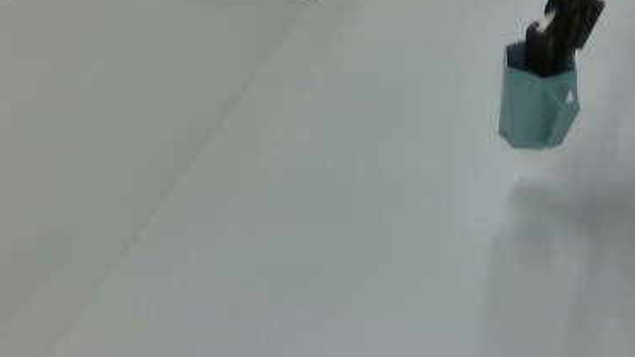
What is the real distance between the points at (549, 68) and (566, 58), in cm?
2.5
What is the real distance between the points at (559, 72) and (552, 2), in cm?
9.3
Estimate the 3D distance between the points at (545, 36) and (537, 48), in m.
0.041
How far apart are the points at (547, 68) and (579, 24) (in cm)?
5.9
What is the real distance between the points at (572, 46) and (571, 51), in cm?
0.6
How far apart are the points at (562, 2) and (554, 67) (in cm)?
8.8
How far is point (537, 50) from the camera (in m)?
1.147
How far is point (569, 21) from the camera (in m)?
1.126
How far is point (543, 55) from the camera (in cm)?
114.6
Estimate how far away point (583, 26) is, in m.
1.150
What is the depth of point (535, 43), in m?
1.130
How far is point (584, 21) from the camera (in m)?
1.147
